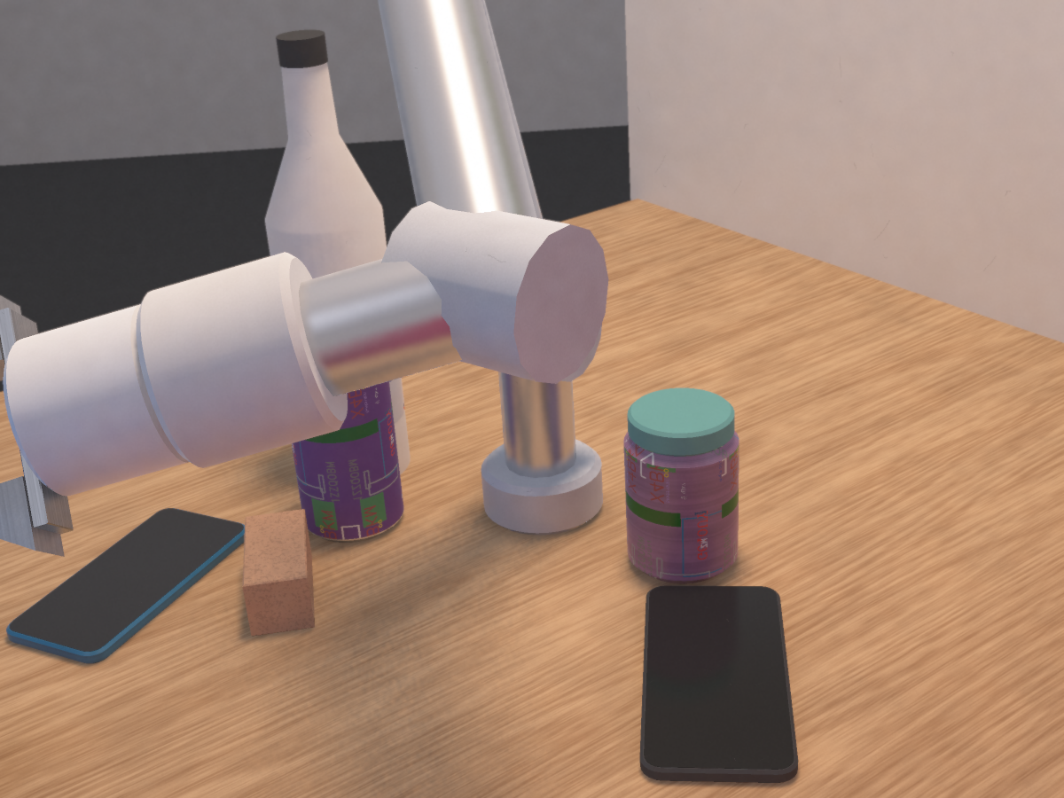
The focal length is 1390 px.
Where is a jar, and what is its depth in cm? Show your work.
Position in the image: (682, 485)
Endpoints: (681, 387), (681, 582)
Apparent size = 582 - 387 = 195 px
True size ≈ 11.5 cm
Depth = focal length * true size / apparent size = 1390 * 11.5 / 195 = 82.0 cm
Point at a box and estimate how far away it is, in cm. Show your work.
Position in the image: (277, 573)
Endpoints: (243, 577), (311, 568)
Apparent size = sqrt((311 - 243)^2 + (577 - 568)^2) = 69 px
True size ≈ 3.9 cm
Depth = focal length * true size / apparent size = 1390 * 3.9 / 69 = 78.6 cm
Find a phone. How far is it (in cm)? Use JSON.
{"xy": [127, 585], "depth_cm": 84.6}
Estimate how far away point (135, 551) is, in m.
0.880
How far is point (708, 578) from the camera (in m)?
0.825
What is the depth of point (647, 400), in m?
0.820
